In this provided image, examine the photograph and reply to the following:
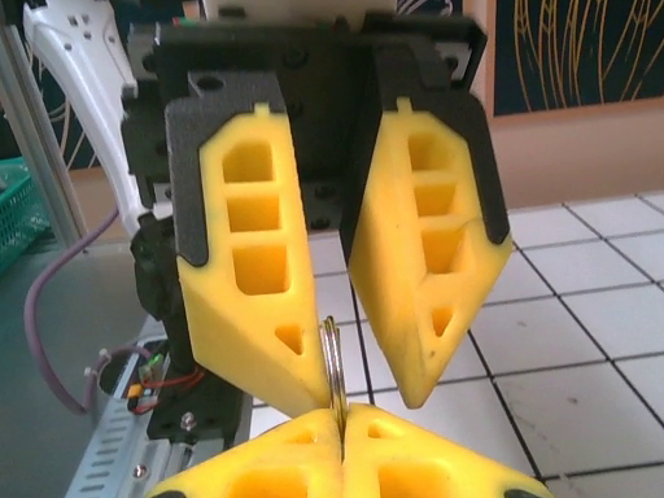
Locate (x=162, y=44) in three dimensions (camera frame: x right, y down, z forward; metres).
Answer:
(-0.039, -0.048, 0.119)

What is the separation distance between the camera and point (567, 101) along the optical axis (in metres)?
0.707

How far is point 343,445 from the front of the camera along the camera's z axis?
7.6cm

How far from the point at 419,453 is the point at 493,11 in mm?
696

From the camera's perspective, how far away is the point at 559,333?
18.07 inches

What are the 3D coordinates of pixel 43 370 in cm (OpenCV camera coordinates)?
(-19.1, 8.0, 33.6)

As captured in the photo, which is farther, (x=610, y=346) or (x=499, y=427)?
(x=610, y=346)

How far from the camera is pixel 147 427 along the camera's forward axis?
0.406m

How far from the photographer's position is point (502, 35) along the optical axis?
0.666m

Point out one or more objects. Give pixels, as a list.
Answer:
- keyring [331, 357]

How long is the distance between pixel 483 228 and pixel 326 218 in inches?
2.53

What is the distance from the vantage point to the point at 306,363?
0.311 ft

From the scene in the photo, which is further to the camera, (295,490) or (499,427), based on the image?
(499,427)

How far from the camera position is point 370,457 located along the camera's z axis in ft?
0.235

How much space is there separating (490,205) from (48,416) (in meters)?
0.455

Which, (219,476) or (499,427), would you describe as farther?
(499,427)

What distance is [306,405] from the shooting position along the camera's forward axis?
0.097 metres

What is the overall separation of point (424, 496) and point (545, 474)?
0.314m
